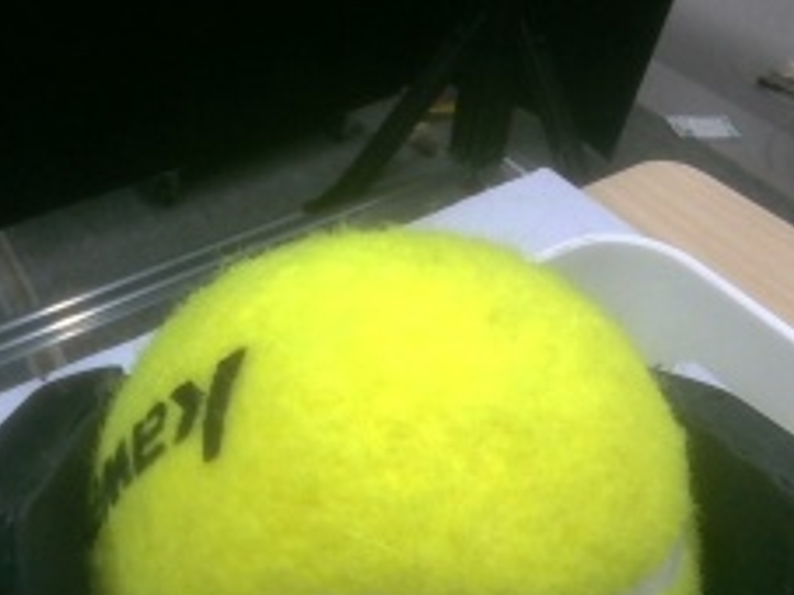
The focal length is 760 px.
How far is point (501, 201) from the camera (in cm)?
34.5
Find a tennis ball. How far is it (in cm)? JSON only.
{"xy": [397, 582], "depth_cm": 5.1}
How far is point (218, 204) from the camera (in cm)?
139.8
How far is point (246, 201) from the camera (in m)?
1.41
